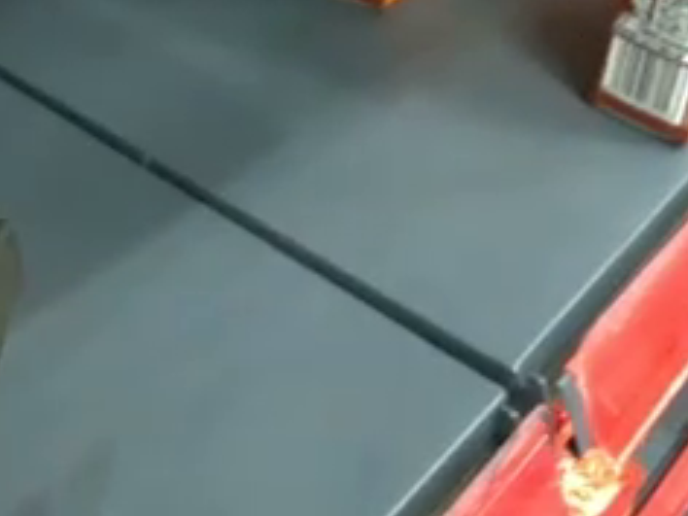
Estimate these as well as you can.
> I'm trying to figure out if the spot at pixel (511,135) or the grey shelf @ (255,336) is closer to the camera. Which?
The grey shelf @ (255,336).
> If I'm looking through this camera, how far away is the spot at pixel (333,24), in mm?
393 millimetres.
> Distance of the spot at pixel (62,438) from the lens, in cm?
24.4 centimetres.
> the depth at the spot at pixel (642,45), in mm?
350 millimetres.
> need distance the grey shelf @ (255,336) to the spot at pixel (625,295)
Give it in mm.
123 millimetres.
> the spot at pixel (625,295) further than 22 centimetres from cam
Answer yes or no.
Yes.
